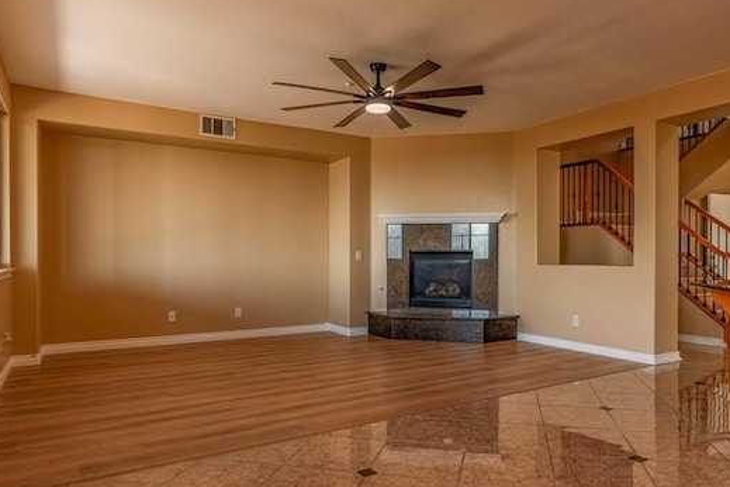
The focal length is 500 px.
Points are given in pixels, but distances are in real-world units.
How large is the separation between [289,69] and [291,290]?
3.35m

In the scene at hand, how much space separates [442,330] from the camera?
627 cm

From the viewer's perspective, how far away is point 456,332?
6.21 m

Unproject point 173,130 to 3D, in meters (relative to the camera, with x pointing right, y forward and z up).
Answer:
(-2.16, 5.85, 1.28)

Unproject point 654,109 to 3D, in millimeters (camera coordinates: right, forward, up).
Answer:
(2956, 4918, 1369)

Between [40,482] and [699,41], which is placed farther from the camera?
[699,41]

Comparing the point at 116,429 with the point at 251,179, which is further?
the point at 251,179

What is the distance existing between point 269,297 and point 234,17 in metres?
4.03

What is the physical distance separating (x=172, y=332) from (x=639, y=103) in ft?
19.6

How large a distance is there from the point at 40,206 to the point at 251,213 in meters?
2.29

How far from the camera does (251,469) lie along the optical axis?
262 cm

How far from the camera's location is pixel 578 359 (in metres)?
5.15

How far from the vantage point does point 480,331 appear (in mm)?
6113

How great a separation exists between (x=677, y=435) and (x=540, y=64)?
3.08 m

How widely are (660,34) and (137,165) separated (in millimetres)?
5569

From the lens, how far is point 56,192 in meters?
5.76

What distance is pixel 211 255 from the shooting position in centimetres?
652

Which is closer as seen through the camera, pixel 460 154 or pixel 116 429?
pixel 116 429

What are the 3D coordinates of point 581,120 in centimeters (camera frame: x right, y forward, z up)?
(253, 568, 143)

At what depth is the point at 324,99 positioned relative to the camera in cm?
530

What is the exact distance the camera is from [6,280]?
4668 mm

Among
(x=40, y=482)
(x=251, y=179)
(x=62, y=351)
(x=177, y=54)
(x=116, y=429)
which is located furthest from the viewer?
(x=251, y=179)

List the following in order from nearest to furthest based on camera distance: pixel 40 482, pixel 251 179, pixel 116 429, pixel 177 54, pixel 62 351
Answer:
1. pixel 40 482
2. pixel 116 429
3. pixel 177 54
4. pixel 62 351
5. pixel 251 179
